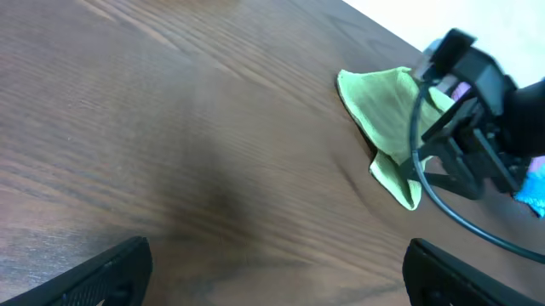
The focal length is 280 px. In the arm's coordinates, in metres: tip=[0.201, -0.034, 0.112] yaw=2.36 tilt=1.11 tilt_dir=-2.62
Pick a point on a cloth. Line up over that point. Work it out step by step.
Cloth: at (377, 93)
Spot straight below the gripper: (186, 290)
Error right in the picture ~ 0.242 m
Error up in the picture ~ 0.294 m
Picture right, in the arm's axes = (cos(yaw), sin(yaw)) = (cos(2.36), sin(2.36)) = (-0.710, 0.704)
Picture up, in the arm's axes = (-sin(yaw), cos(yaw)) = (-0.704, -0.710)
Move = error right * picture right + error up * picture up = 0.242 * (-0.710, 0.704) + 0.294 * (-0.704, -0.710) = (-0.379, -0.038) m
Goal = tip + move = (0.201, -0.034) + (-0.379, -0.038) = (-0.178, -0.072) m
Distance to move = sqrt((-0.379)**2 + (-0.038)**2) = 0.381 m
Lined up before moving (within 0.02 m)? 0.381 >= 0.02, so no
